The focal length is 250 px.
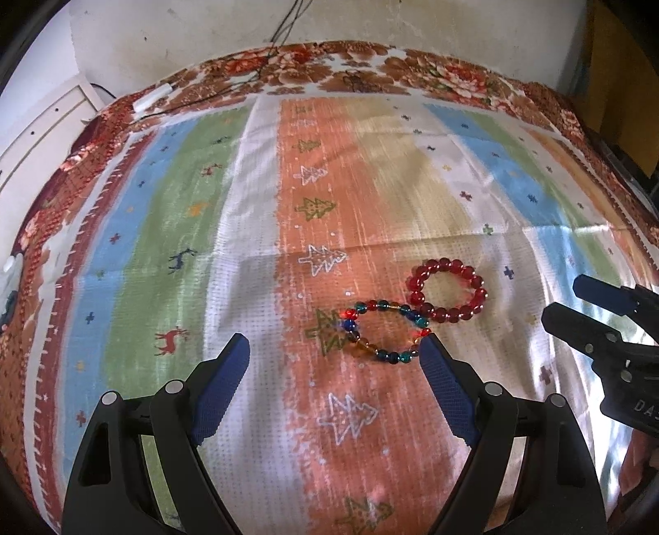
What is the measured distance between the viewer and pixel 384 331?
0.640ft

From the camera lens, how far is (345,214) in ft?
0.86

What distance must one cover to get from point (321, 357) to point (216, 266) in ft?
0.42

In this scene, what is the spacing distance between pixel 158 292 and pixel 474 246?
12.80 inches

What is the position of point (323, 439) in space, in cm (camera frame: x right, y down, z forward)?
(-0.7, 11.7, 14.8)

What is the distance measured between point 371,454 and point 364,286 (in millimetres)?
137

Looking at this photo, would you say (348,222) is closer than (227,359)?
No

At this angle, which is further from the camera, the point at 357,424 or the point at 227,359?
the point at 357,424

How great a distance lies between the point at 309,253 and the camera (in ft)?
0.77

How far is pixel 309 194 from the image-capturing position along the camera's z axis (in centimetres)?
27.9

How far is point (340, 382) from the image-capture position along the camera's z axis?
0.17 m

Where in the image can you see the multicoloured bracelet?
[387,354]

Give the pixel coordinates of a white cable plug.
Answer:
(152,96)

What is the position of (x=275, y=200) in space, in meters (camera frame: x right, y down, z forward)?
(-0.066, -0.080, 0.273)

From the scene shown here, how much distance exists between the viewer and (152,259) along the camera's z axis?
0.732 ft

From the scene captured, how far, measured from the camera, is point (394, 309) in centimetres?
20.5

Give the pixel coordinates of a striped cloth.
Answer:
(255, 230)

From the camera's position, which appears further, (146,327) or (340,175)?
(340,175)

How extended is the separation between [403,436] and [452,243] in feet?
0.62

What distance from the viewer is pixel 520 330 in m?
0.19

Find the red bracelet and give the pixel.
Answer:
(473, 283)
